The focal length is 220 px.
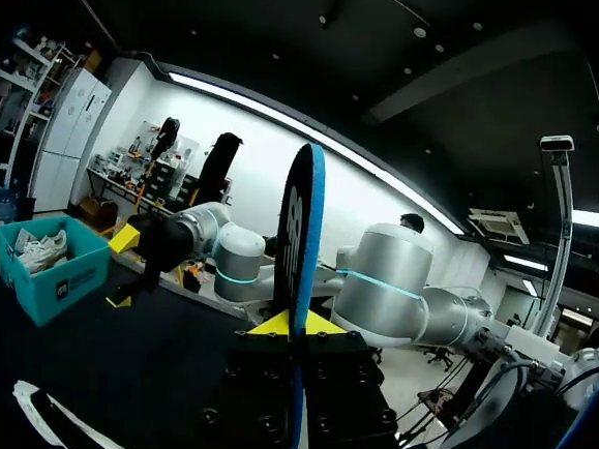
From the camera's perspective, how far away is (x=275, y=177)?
122.61 inches

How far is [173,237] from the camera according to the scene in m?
0.31

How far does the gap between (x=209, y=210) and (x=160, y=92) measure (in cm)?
375.8

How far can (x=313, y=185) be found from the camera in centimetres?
8.7

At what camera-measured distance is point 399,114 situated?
2.64 metres

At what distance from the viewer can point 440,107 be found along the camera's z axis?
200.3 centimetres

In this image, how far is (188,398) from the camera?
355 millimetres

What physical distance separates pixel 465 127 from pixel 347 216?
2243mm

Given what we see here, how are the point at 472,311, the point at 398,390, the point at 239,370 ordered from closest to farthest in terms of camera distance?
the point at 239,370 → the point at 472,311 → the point at 398,390

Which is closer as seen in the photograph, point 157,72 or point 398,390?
point 398,390

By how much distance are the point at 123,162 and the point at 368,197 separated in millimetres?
4025

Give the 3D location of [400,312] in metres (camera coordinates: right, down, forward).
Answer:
(0.141, 0.123, 0.263)

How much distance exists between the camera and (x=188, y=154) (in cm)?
281.7

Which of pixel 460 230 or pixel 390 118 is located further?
pixel 460 230

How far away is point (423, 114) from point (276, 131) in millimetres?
2161

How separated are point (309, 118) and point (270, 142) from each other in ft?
2.25

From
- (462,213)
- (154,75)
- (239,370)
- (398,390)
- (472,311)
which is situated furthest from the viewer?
(462,213)

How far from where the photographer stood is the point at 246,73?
8.369 ft

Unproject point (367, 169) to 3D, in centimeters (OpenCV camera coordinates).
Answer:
(107.5, -87.4, 325.7)

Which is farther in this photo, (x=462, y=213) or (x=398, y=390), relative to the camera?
(x=462, y=213)

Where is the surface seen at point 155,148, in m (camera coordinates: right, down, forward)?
(-1.684, -0.896, 2.049)

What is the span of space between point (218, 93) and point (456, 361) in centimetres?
614.9

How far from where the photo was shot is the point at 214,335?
68.6 cm
